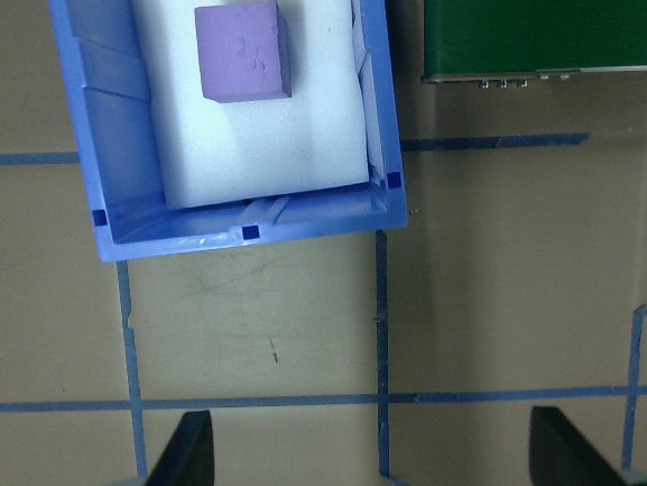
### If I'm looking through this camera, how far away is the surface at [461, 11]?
36.8cm, roughly.

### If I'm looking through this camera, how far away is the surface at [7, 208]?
48.2cm, roughly.

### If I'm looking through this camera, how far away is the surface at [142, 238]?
34.9cm, roughly.

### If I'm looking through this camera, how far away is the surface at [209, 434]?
14.0cm, roughly.

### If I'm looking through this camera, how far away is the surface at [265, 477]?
53.1cm, roughly.

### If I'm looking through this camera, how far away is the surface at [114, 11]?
37.6cm, roughly.

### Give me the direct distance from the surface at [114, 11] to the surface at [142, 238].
roughly 17.0cm

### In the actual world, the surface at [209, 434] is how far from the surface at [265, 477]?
Around 43.4cm.

